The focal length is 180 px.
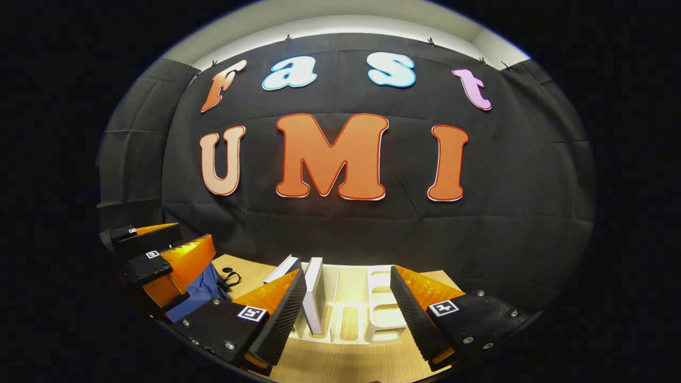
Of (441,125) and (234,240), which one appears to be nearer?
(441,125)

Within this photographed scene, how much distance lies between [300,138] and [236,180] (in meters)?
0.303

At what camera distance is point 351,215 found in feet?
1.816

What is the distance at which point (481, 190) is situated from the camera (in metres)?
0.502

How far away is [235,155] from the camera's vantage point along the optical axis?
0.530 m

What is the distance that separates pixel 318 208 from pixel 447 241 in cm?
52.0

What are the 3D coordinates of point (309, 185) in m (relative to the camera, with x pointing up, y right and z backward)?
(0.040, -0.102, -0.533)

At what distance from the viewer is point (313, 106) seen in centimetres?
50.7

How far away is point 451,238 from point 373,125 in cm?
55.6

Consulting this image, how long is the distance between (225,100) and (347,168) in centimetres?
67.8

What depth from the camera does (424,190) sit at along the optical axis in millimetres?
518

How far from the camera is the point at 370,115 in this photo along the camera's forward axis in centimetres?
48.4

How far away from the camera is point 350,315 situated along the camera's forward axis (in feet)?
1.328

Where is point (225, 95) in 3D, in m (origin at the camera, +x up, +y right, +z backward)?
(0.533, -0.541, -0.508)

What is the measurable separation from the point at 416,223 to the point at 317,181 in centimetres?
37.2

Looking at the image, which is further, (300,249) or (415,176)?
(300,249)

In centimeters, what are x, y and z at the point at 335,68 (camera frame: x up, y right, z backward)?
(58.0, -2.2, -49.6)

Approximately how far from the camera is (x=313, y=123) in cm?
49.4

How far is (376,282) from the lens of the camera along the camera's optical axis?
38.9cm

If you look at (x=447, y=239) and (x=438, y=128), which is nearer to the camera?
(x=438, y=128)

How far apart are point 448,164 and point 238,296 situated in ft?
3.006
